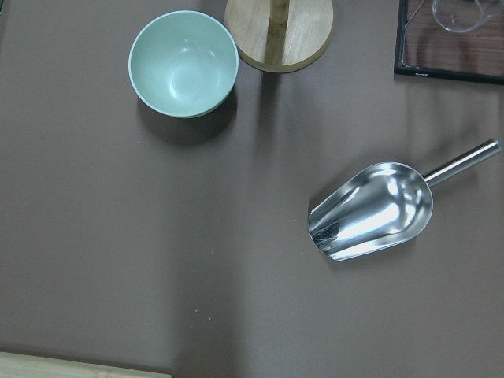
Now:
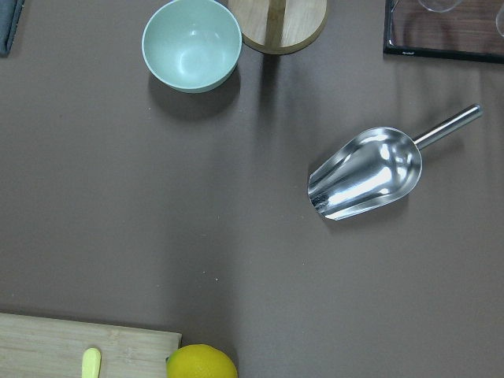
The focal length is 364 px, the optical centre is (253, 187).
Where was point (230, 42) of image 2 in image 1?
[226, 61]
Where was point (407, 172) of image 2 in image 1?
[416, 210]
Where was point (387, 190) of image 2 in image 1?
[394, 230]
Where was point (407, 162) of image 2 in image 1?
[416, 200]
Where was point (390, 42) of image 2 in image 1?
[402, 62]
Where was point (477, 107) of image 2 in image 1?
[496, 143]
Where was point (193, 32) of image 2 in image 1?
[185, 48]
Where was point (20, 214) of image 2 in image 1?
[1, 245]
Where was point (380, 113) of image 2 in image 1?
[389, 141]
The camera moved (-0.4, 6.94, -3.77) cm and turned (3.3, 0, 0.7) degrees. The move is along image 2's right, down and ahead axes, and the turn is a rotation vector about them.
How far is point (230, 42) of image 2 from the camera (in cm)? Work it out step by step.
Match in image 1: (226, 61)
Lens distortion: small
With the camera's turn undone = (226, 61) rotated by (-3.3, 0, -0.7) degrees = (225, 84)
Disparity in y = 84 - 42 = 42 px
Pixels from centre = 84 - 187 = -103 px
Depth = (focal length · move down - pixels from centre · move ahead) / disparity = (364 · 6.94 - (-103) · (-3.77)) / 42 = (2526.16 - 388.31) / 42 = 2137.85 / 42 = 50.9 cm
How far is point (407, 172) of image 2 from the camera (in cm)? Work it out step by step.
Match in image 1: (416, 210)
Lens distortion: small
With the camera's turn undone = (416, 210) rotated by (-3.3, 0, -0.7) degrees = (417, 229)
Disparity in y = 229 - 172 = 57 px
Pixels from centre = 229 - 187 = 42 px
Depth = (focal length · move down - pixels from centre · move ahead) / disparity = (364 · 6.94 - 42 · (-3.77)) / 57 = (2526.16 - (-158.34)) / 57 = 2684.5 / 57 = 47.1 cm
